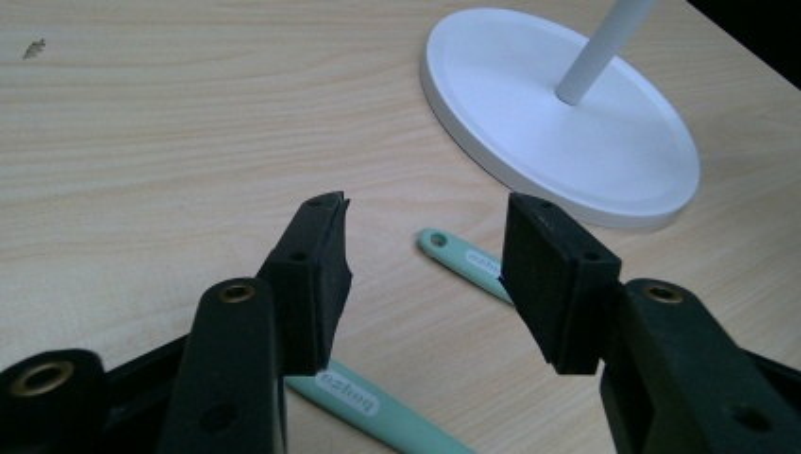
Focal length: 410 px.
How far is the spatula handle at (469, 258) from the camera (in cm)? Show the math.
Actual size ≈ 1.4 cm
Endpoints: (460, 275), (475, 248)
Size in pixels = √((475 - 460)² + (275 - 248)²) = 31 px
Distance = focal length × actual size / size in pixels = 410 × 1.4 / 31 = 18.5 cm
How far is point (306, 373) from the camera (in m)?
0.082
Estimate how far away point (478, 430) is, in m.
0.154
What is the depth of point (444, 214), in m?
0.209
